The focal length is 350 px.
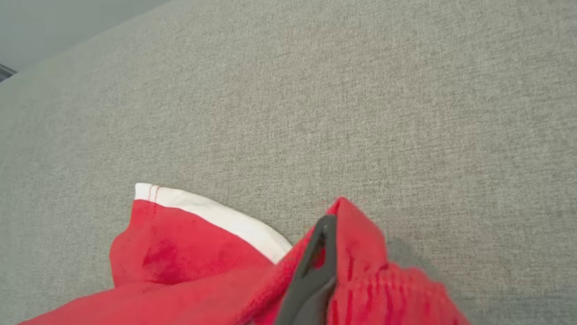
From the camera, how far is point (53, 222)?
27.7 cm

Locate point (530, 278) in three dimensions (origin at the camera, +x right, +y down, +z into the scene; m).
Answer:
(0.094, 0.045, 0.121)

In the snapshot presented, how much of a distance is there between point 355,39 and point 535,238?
14.0 cm

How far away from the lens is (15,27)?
2.765 ft

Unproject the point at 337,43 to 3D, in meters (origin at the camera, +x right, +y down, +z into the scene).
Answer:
(0.029, -0.069, 0.207)

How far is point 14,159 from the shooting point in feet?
1.128

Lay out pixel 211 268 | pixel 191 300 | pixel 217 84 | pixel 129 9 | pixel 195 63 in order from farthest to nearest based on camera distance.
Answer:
pixel 129 9, pixel 195 63, pixel 217 84, pixel 211 268, pixel 191 300

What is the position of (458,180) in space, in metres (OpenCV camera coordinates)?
(0.075, 0.008, 0.146)

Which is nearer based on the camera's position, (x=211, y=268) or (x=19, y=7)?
(x=211, y=268)

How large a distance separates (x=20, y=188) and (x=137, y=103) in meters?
0.144

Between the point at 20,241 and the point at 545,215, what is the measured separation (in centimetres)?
36.3

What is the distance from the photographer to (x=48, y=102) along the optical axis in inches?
14.01

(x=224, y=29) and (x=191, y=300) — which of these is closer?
(x=191, y=300)

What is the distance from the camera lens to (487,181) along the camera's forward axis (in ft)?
0.459

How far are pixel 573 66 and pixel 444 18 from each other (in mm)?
66

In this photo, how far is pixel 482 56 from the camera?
162 mm

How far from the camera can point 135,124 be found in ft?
0.880

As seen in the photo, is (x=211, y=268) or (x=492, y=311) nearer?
(x=492, y=311)

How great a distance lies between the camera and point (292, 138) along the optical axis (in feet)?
0.641

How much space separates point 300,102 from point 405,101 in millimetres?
60

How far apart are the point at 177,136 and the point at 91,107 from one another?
11.7cm

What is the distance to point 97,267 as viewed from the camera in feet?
0.775

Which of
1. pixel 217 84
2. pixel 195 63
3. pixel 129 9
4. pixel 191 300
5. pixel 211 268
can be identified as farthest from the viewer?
pixel 129 9
